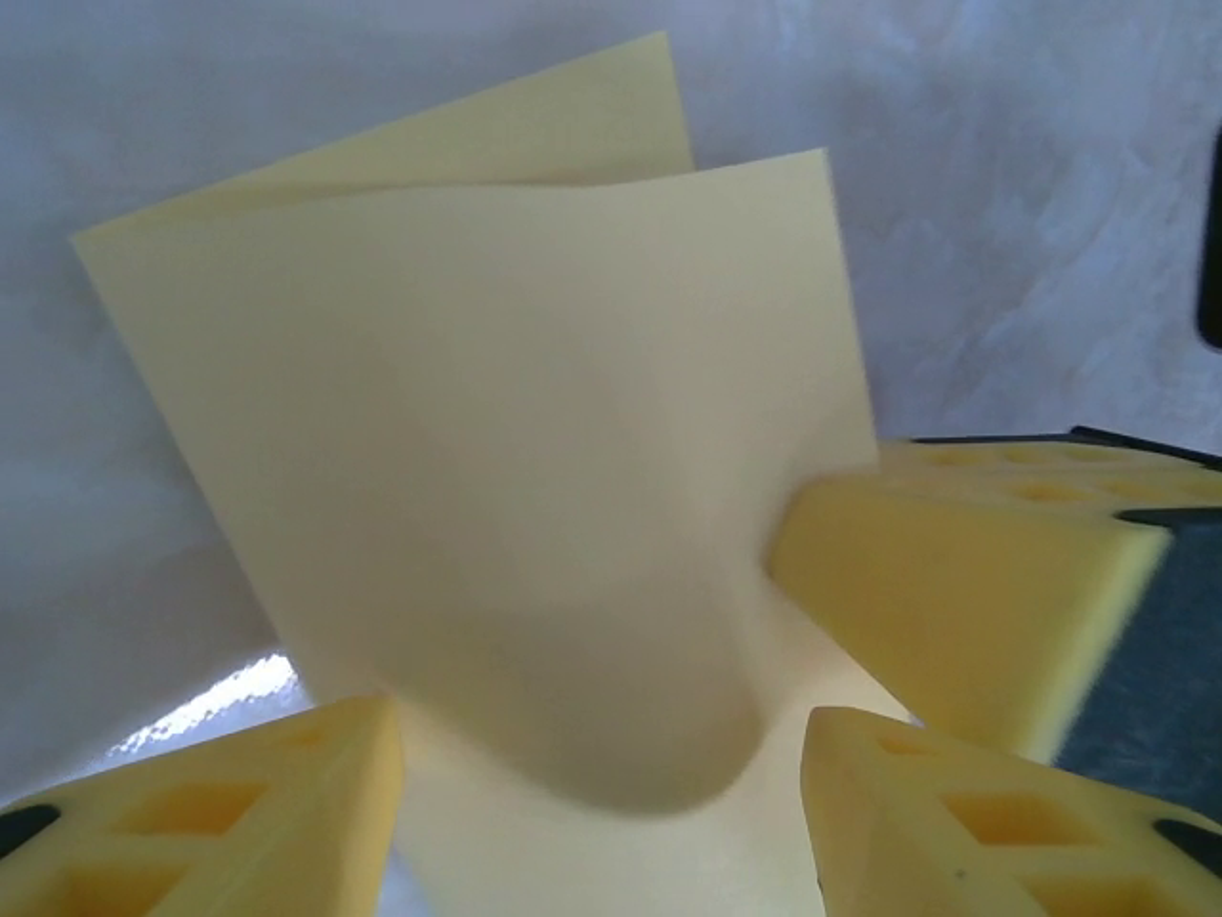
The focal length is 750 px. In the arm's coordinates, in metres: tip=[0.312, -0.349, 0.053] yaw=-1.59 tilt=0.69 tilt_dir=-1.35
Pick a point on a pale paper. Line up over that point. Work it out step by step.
Pale paper: at (499, 430)
Where the gripper would land: (544, 690)
Offset right in the image ≈ -0.003 m
Offset up in the image ≈ 0.037 m
Image right, in the arm's axes = (cos(yaw), sin(yaw)) = (cos(-1.59), sin(-1.59)) = (-0.019, -1.000)
Image up, in the arm's axes = (-sin(yaw), cos(yaw)) = (1.000, -0.019)
Move = offset right × image right + offset up × image up = -0.003 × (-0.019, -1.000) + 0.037 × (1.000, -0.019) = (0.037, 0.002) m
New position = tip + move = (0.312, -0.349) + (0.037, 0.002) = (0.349, -0.347) m
Length of the move = √(0.037² + 0.002²) = 0.037 m
Lined up to begin with (within 0.02 m)? 0.037 ≥ 0.02, so no
